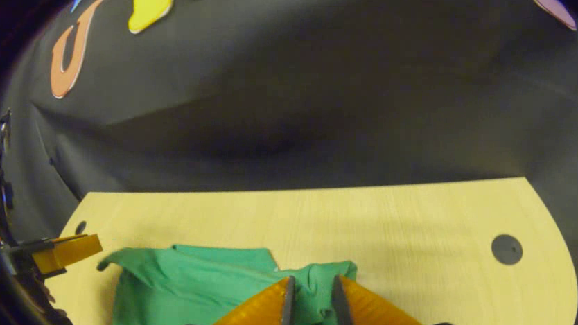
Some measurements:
Query: How far does the table at column 421, row 242 lie from the point of view of this shot? Report lengths in cm.
Result: 20.8
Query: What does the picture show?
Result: Orange gripper fingers reach toward a crumpled green cloth on a light wood-coloured table, with a black sheet behind it and colourful cutouts at the top.
Query: For the log: distance between the point at column 457, row 245 and the point at column 290, row 316? Report lengths in cm.
Result: 22.9
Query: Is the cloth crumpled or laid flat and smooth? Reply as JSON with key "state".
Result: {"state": "crumpled"}
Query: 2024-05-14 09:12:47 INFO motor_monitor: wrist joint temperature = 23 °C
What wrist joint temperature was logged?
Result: 23 °C
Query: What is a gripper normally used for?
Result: Grasping and holding objects
